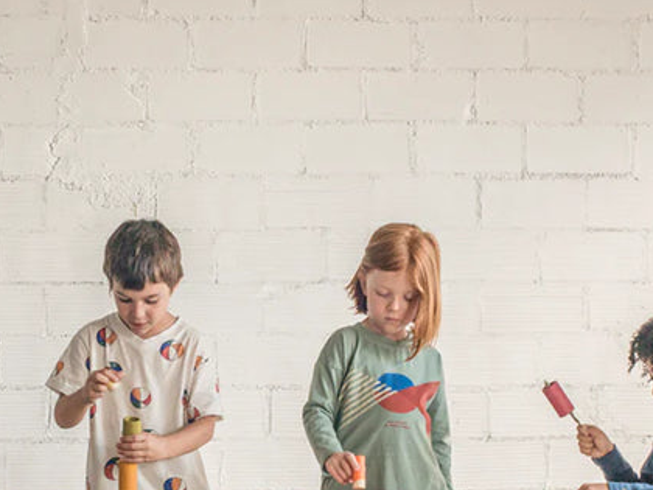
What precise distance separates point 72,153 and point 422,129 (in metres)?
1.17

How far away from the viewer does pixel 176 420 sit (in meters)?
4.05

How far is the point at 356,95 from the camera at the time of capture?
5.48 metres

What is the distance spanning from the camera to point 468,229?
18.1 ft

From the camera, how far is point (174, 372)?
13.3 ft

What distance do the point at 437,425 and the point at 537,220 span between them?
154cm

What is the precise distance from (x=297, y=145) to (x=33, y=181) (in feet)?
2.89

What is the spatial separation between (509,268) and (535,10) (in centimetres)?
87

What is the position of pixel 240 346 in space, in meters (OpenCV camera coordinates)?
(-0.28, 0.33, 5.37)

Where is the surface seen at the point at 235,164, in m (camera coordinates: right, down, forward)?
(-0.30, -0.27, 5.42)

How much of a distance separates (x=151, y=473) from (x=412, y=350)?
0.72 metres

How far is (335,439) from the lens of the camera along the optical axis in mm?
3978

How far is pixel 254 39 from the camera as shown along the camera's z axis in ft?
17.9

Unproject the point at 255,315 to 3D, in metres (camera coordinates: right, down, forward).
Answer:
(-0.23, 0.23, 5.38)

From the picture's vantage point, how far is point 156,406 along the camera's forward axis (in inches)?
159

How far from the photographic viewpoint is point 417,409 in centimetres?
409

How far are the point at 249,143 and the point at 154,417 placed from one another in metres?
1.59

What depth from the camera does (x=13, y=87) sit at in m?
5.36
